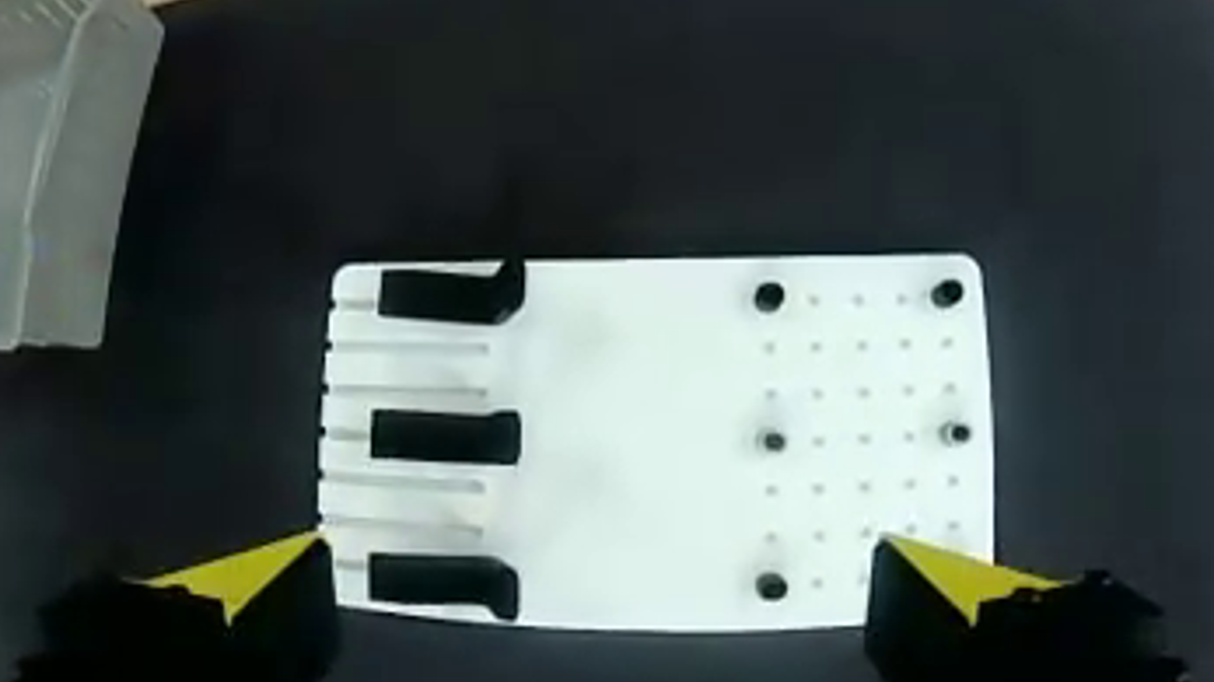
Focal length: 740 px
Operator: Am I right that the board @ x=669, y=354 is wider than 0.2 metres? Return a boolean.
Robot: false
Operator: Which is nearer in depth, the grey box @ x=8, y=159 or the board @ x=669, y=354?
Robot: the board
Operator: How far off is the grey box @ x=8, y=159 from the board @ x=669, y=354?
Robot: 0.485 metres
